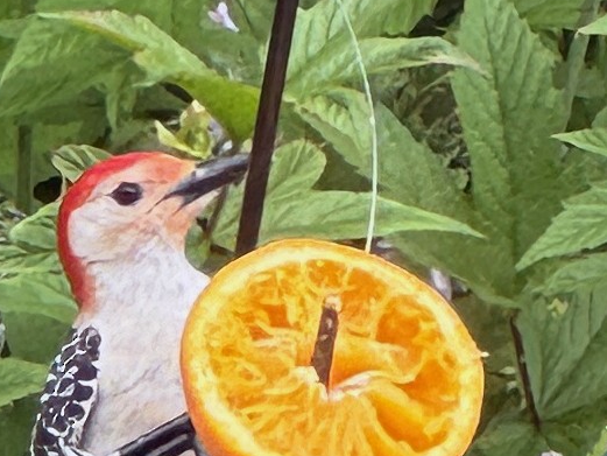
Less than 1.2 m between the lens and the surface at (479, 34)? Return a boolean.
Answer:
True
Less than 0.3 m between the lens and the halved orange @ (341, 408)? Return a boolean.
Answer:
False
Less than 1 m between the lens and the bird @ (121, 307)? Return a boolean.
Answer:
True
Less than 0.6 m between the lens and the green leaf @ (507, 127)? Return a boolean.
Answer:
False
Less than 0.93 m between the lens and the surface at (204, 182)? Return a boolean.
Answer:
True
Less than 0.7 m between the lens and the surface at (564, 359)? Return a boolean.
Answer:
False
